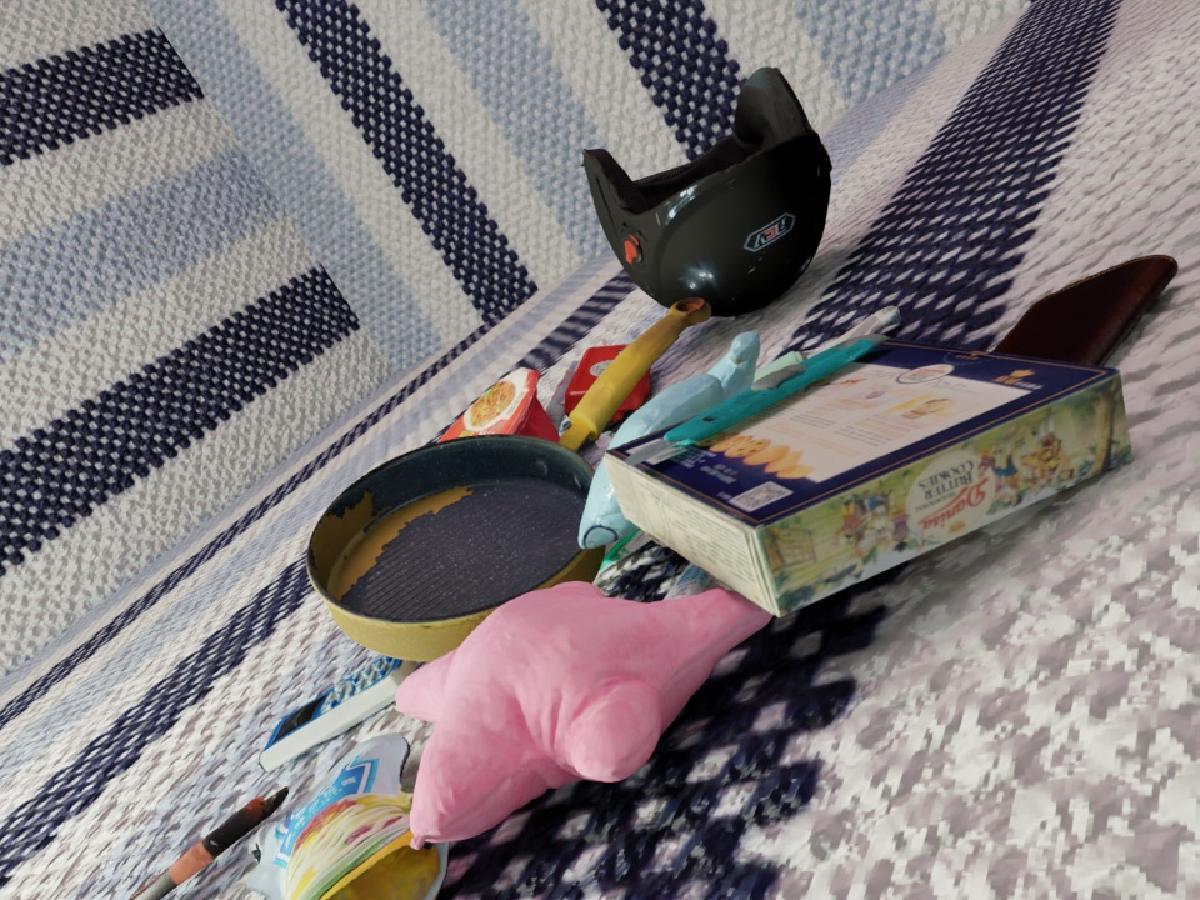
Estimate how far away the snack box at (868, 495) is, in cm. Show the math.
Opposite edges: (661, 542), (1115, 368)
Real size: about 23.2 cm
Size in pixels = sqrt((1115 - 661)^2 + (542 - 368)^2) = 486 px
Focal length: about 1150 px
Depth = focal length * real size / size in pixels = 1150 * 23.2 / 486 = 54.9 cm
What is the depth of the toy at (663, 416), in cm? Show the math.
Opposite edges: (748, 331), (581, 548)
Real size: about 16.5 cm
Size in pixels = sqrt((748 - 581)^2 + (548 - 331)^2) = 274 px
Depth = focal length * real size / size in pixels = 1150 * 16.5 / 274 = 69.3 cm
